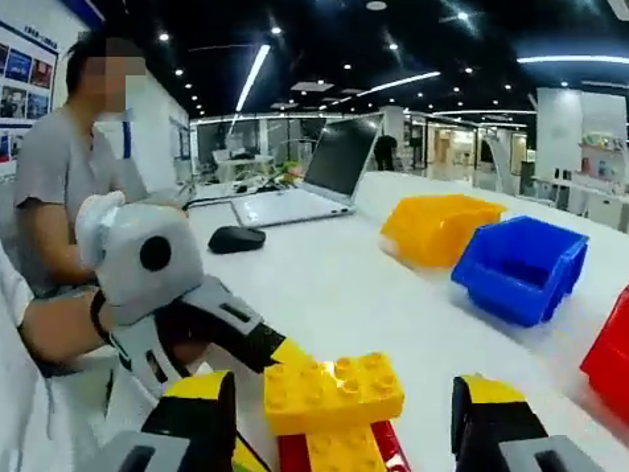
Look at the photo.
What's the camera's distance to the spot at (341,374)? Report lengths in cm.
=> It's roughly 11 cm from the lens.
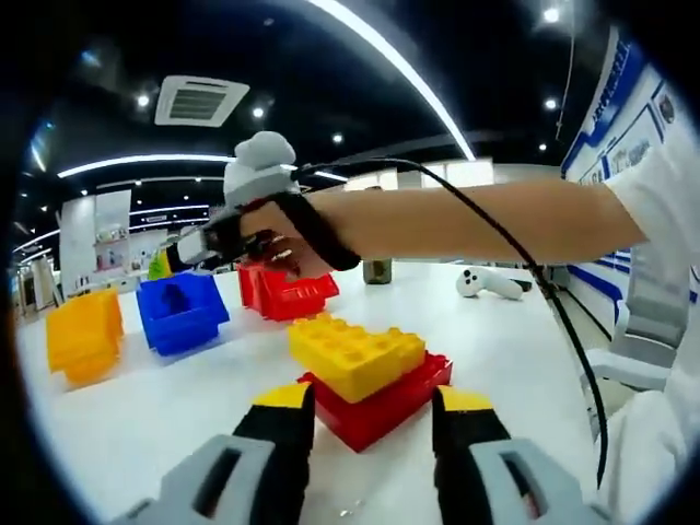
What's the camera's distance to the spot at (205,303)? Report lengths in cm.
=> It's roughly 28 cm from the lens.
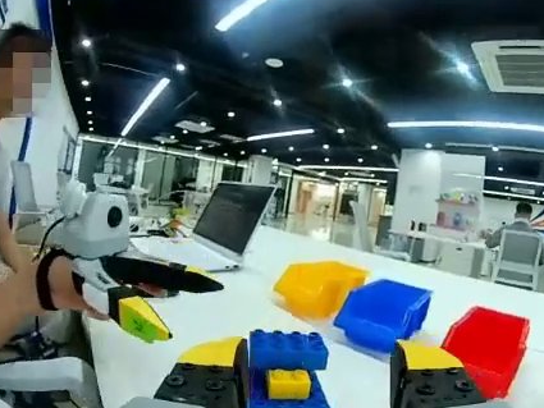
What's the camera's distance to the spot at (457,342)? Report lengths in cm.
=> It's roughly 26 cm from the lens.
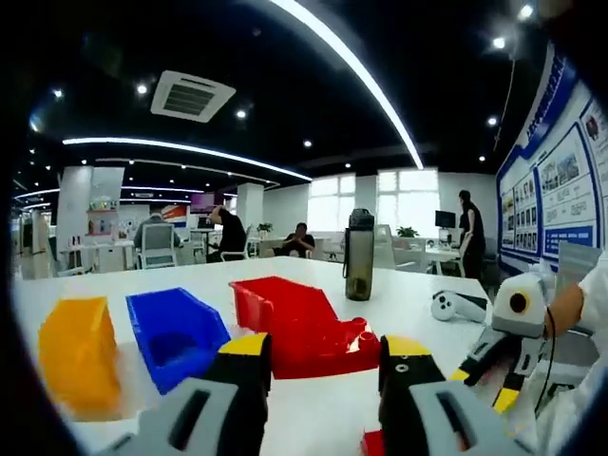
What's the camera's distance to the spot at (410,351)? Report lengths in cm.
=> It's roughly 8 cm from the lens.
